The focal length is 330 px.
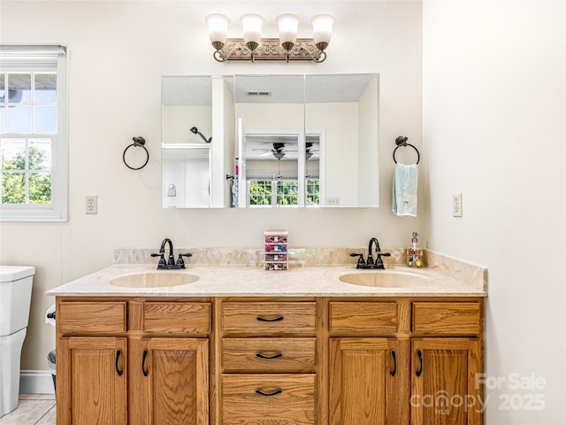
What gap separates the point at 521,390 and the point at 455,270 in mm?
577

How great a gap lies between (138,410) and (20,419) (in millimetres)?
963

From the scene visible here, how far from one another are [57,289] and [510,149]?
1.96 metres

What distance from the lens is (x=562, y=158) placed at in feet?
3.34

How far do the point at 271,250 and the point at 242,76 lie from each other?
1.04 meters

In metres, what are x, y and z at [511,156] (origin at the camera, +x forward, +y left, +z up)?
(1.25, -0.86, 0.21)

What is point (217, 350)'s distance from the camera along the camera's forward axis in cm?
145

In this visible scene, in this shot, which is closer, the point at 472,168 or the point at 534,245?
the point at 534,245

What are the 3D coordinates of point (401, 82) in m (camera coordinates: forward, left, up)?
(2.04, -0.73, 0.80)

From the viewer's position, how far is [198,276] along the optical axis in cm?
178

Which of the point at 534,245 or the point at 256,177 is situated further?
the point at 256,177

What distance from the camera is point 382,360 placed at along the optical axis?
1.44 m

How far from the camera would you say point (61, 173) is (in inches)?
81.7

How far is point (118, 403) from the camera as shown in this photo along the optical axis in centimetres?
146

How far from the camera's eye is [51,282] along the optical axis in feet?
6.82

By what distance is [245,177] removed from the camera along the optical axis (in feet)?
6.45

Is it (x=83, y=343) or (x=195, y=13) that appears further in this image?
(x=195, y=13)

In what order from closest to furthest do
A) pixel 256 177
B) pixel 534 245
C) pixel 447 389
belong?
pixel 534 245, pixel 447 389, pixel 256 177

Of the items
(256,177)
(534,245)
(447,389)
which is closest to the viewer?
(534,245)

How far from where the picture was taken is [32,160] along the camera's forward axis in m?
2.14

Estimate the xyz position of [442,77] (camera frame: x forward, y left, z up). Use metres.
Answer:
(1.79, -0.86, 0.73)

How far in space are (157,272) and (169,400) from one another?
69cm

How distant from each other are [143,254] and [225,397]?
1022 millimetres
